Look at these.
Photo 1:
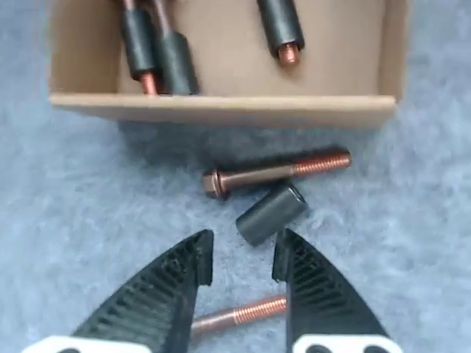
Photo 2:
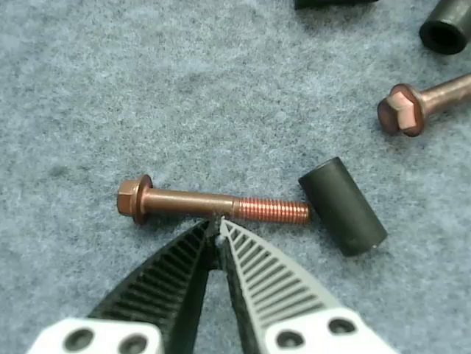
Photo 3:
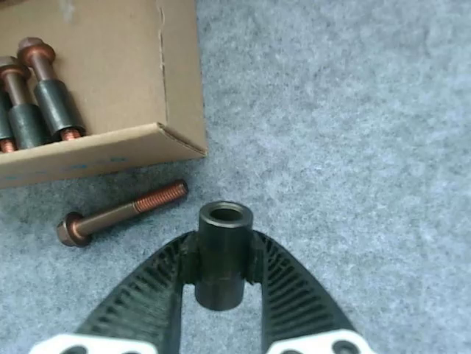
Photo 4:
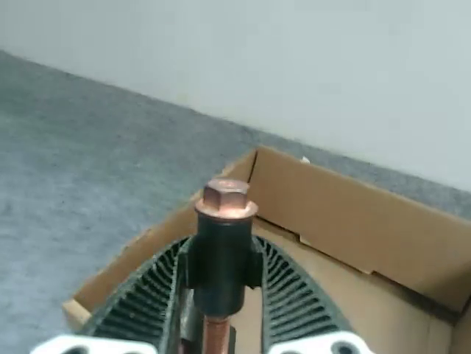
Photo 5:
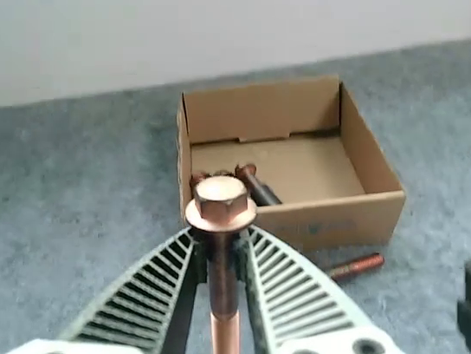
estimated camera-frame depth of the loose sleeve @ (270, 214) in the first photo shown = 168 millimeters
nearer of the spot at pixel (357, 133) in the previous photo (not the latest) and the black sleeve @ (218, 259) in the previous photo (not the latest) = The black sleeve @ (218, 259) in the previous photo (not the latest)
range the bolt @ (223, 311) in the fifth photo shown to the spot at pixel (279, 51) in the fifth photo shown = 409 millimeters
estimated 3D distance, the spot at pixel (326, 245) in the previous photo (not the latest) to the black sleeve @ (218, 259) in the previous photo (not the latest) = 131 millimeters
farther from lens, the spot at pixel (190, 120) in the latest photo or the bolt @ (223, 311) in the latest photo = The spot at pixel (190, 120) in the latest photo
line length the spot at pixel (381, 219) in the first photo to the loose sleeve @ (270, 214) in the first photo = 54 millimeters
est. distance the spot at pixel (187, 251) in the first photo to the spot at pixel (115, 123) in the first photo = 129 millimeters
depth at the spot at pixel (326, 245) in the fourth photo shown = 218 millimeters
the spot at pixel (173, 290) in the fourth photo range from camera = 89 millimeters
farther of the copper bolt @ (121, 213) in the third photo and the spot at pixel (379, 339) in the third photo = The copper bolt @ (121, 213) in the third photo
